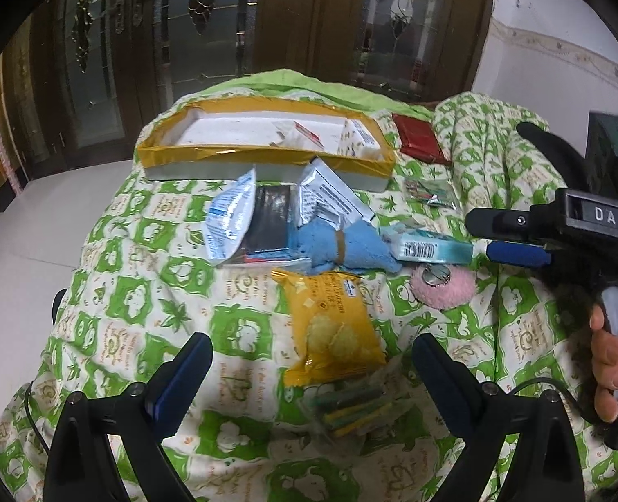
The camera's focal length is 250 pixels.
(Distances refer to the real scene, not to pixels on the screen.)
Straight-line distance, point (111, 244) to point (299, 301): 7.7 inches.
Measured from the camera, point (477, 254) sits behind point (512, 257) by 2.1 inches.
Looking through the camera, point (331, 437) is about 4.3 inches away.
